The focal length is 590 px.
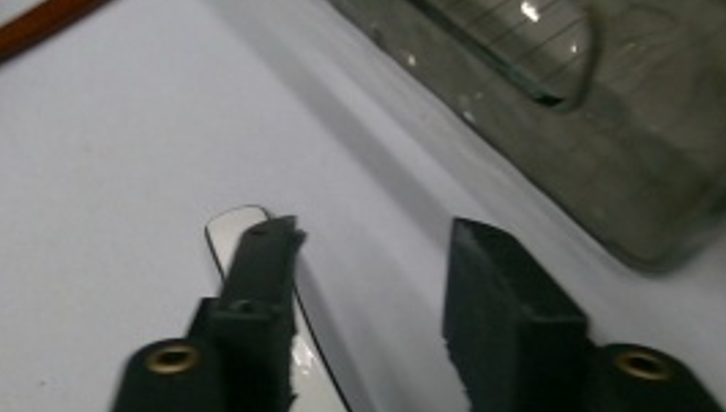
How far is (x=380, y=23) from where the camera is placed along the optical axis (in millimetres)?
177

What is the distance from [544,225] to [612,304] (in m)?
0.025

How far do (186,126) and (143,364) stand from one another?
0.125m

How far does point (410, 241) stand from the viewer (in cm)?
15.4

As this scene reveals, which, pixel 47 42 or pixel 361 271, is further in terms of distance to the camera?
pixel 47 42

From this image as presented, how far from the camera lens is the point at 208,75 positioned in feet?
0.625

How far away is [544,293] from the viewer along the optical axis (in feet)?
0.254

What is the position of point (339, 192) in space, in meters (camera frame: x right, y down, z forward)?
(-0.007, -0.004, 0.163)

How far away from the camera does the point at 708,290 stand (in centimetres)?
14.2

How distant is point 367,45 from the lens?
19.0 centimetres

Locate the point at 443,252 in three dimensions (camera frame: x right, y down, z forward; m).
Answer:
(0.020, 0.012, 0.152)

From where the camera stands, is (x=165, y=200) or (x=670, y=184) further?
(x=165, y=200)

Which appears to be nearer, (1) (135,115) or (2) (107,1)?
(1) (135,115)

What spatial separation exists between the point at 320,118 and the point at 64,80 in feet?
0.304

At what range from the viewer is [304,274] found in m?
0.152

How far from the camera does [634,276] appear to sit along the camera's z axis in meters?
0.145

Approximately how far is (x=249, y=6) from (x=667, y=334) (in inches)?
6.33

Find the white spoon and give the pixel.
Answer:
(230, 225)
